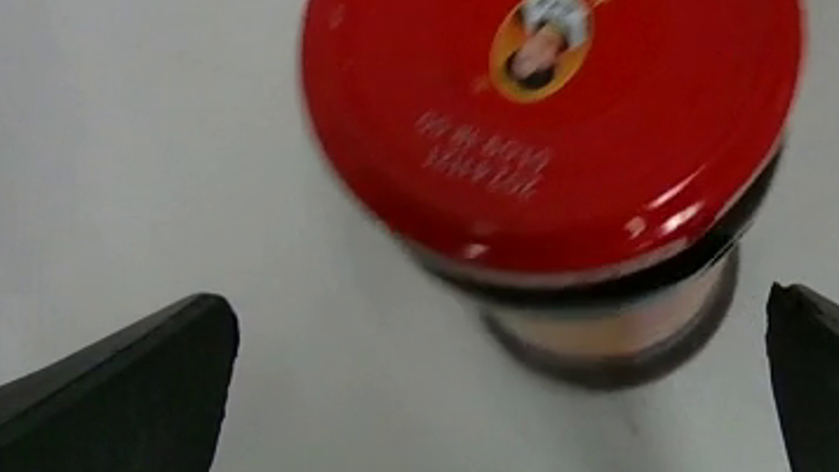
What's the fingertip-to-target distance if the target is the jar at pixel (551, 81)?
47 millimeters.
